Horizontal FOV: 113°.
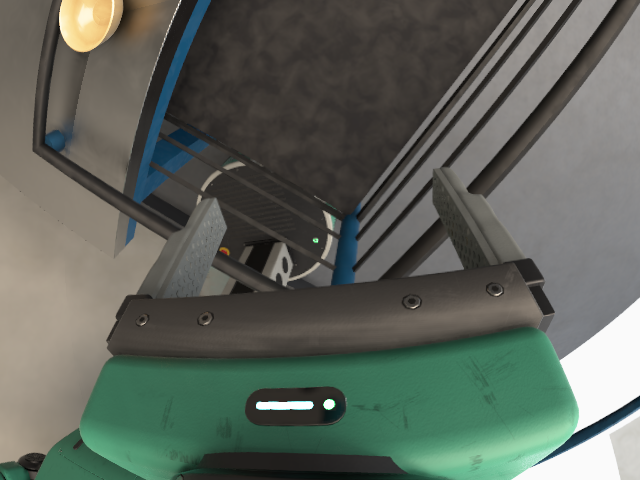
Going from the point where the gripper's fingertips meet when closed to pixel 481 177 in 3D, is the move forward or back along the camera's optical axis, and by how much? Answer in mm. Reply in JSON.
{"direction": "forward", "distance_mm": 166}

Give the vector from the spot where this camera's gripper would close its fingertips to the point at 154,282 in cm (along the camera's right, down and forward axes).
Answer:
(-6.5, 3.7, -5.1)

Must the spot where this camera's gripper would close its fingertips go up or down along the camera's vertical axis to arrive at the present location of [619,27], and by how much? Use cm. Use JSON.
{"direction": "up", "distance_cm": 20.4}

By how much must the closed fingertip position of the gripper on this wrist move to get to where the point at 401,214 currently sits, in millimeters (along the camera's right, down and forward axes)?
(129, -20, 347)

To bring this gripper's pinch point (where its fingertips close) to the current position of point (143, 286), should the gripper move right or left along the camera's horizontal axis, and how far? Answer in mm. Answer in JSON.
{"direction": "left", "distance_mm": 70}

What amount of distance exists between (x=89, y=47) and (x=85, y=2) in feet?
0.27

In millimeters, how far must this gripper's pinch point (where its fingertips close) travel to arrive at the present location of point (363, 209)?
562

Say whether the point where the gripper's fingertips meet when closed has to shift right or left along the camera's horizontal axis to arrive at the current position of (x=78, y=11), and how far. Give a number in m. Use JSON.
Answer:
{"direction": "left", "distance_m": 0.333}

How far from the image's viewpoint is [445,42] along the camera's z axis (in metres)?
0.49

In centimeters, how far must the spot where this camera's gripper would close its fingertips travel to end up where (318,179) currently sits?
54.3

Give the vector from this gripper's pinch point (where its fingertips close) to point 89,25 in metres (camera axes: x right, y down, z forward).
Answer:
(-0.319, -0.274, 0.136)

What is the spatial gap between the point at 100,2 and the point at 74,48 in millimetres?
73

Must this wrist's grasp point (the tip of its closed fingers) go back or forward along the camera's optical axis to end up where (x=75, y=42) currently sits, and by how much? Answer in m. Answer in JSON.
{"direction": "forward", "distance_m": 0.128}

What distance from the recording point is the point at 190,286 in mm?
126

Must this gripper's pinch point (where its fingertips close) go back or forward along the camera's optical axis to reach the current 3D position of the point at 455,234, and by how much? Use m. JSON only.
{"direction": "back", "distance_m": 0.037}

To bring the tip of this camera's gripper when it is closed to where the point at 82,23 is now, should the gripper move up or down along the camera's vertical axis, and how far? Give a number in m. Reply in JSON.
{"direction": "up", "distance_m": 0.278}

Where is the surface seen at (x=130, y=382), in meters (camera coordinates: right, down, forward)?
(-0.044, 0.033, 0.062)

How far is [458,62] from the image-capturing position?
0.51 m

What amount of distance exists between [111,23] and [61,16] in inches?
4.02

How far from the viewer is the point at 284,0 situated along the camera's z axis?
48.6 cm
